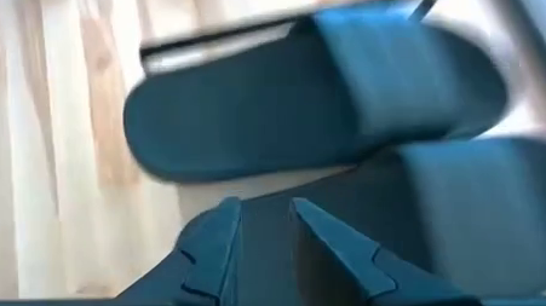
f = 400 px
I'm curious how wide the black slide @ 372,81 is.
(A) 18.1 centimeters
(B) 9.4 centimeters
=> B
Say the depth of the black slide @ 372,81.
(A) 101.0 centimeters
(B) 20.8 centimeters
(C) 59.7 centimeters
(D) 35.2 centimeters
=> B
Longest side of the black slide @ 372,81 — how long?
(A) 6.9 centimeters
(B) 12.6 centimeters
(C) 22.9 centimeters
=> C
